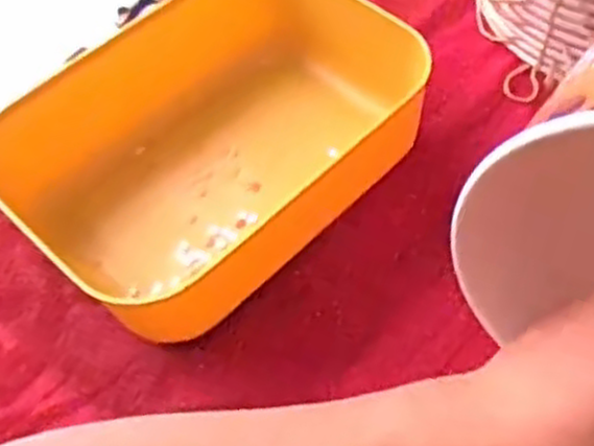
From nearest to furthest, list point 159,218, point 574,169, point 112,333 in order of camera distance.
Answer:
point 574,169 → point 112,333 → point 159,218

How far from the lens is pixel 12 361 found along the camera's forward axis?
14.94 inches

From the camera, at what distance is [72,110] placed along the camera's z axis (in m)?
0.410

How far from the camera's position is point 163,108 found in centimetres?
43.6

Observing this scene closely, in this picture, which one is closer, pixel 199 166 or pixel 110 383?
pixel 110 383

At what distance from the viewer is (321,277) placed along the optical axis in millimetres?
391

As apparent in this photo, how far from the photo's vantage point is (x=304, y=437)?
0.279m

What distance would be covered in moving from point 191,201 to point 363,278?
0.095 metres

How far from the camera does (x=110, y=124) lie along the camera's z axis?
1.386 ft

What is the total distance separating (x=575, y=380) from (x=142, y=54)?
269 mm

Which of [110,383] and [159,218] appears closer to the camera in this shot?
[110,383]

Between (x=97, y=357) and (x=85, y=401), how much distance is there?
0.061ft

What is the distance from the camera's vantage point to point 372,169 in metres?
0.384

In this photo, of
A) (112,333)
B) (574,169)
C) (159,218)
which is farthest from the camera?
(159,218)

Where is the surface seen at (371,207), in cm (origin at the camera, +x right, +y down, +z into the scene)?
(3.6, -0.8, 39.4)

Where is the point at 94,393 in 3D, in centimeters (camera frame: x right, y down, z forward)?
(-8.5, 7.2, 36.6)

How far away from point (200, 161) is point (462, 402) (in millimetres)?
207

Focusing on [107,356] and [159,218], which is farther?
[159,218]

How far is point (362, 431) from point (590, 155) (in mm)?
154

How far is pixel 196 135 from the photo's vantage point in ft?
1.437

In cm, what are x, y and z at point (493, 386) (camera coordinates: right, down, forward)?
(6.9, 5.7, 28.4)

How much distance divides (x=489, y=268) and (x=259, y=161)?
0.138 meters

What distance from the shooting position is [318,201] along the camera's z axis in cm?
36.5
